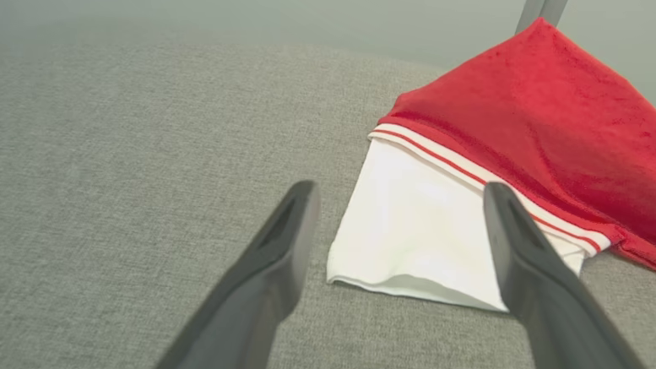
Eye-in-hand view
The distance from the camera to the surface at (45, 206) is 217 millimetres.
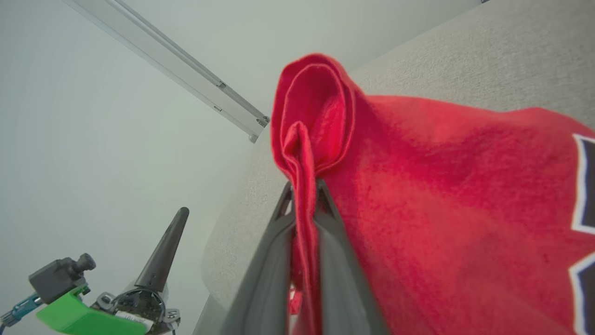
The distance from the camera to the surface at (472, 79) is 233 millimetres.
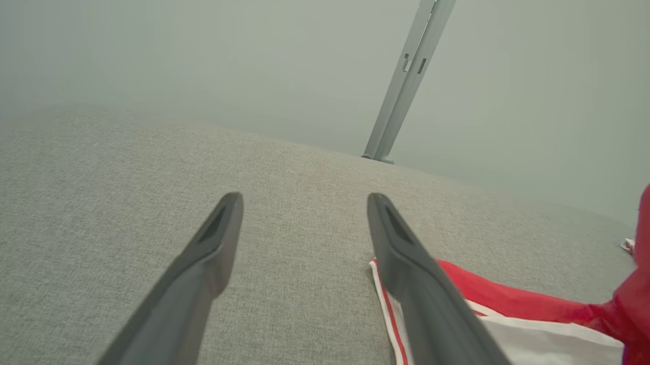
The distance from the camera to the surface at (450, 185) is 462 millimetres.
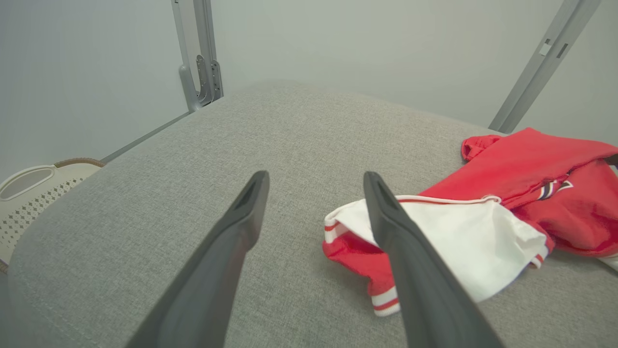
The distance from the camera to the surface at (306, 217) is 208 millimetres.
